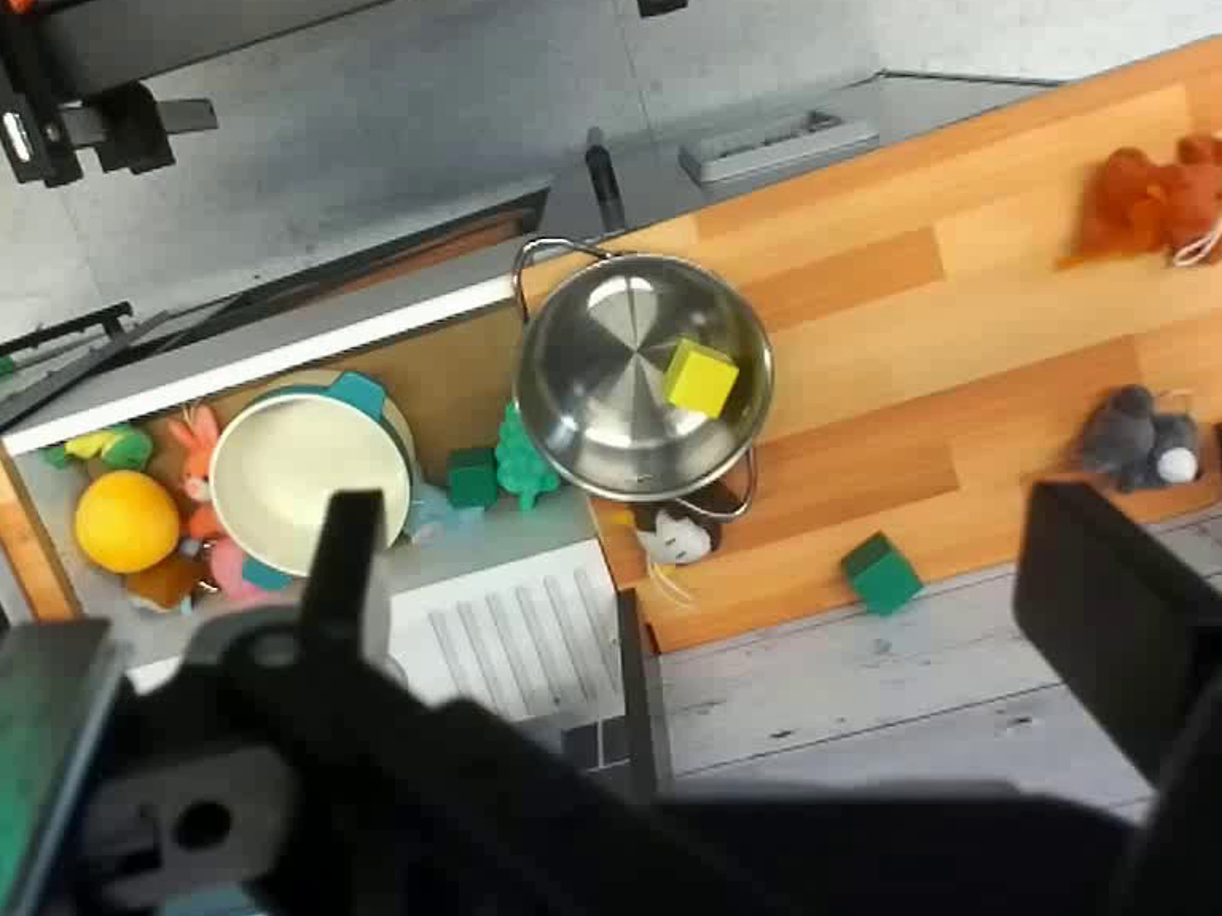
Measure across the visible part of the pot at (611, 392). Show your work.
Real span: about 13.5 cm
Opposite edges: (643, 255), (643, 502)
Span in the image = 502 - 255 = 247 px
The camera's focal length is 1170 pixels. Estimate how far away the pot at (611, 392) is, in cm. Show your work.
Depth = focal length * real span / span in the image = 1170 * 13.5 / 247 = 63.9 cm
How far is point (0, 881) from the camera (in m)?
0.08
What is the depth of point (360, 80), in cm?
122.5
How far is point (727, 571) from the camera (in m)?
0.71
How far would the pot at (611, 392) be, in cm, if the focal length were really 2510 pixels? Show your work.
Depth = focal length * real span / span in the image = 2510 * 13.5 / 247 = 137.2 cm
